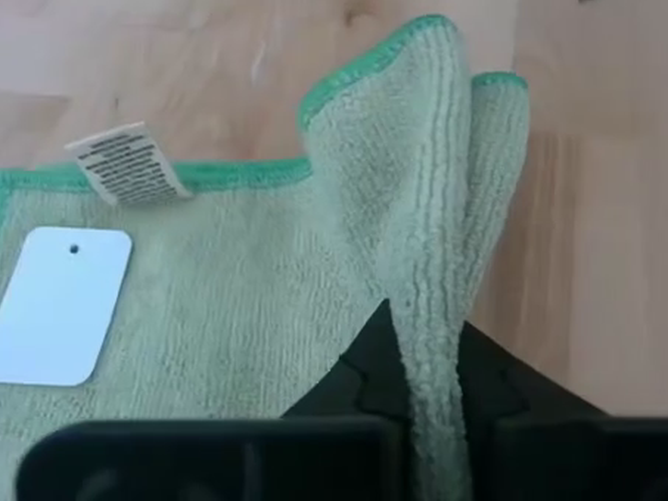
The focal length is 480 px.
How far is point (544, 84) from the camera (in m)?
0.19
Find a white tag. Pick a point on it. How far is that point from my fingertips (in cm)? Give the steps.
Where the fingertips would meet: at (413, 323), depth ≈ 11.0 cm
White tag: at (43, 345), depth ≈ 15.5 cm
Forward = object depth - fingertip depth = 15.5 - 11.0 = 4.5 cm
Right of the fingertips ≈ -11.7 cm
Down from the fingertips ≈ 1.6 cm
Distance = √(forward² + right² + down²) = √(4.5² + (-11.7)² + 1.6²) = 12.6 cm
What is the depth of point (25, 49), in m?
0.23
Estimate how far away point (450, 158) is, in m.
0.11
